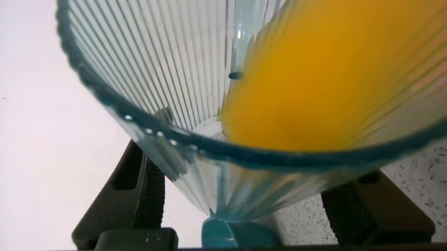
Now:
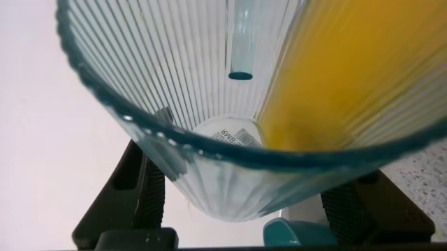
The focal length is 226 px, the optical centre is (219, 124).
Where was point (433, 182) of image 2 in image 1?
hidden
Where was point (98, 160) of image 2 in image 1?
[20, 133]
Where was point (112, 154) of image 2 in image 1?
[40, 128]
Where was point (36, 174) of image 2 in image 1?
out of view
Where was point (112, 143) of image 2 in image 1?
[40, 115]
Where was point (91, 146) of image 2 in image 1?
[12, 115]
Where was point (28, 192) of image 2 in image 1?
out of view
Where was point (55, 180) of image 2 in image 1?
out of view
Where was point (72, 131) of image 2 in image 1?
out of view
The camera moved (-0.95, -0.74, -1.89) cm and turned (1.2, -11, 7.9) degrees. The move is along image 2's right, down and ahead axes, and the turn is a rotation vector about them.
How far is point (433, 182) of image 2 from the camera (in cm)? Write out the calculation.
In image 1: hidden, so can't triangulate
Depth ≈ 19.4 cm
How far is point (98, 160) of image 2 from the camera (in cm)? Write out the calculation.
In image 1: (20, 133)
Lens distortion: small
With the camera's turn undone = (20, 133) rotated by (-1.2, 11, -7.9) degrees = (89, 157)
Disparity in x = 89 − 98 = -9 px, too small to triangulate
Depth ≈ 43.5 cm
